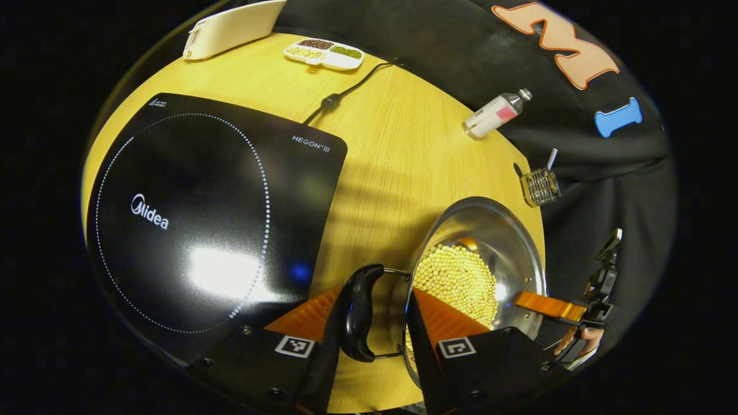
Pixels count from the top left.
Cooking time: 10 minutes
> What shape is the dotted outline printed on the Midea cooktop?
The dotted outline is a circle.
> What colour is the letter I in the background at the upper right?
The letter I is blue.
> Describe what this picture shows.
A gripper is at the handle of a metal pot holding small yellow pieces, on a wooden table beside a Midea cooktop, with a bottle and other items further back.
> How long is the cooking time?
10 minutes
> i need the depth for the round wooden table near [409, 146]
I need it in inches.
approximately 12 in
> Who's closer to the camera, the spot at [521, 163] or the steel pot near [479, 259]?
the steel pot near [479, 259]
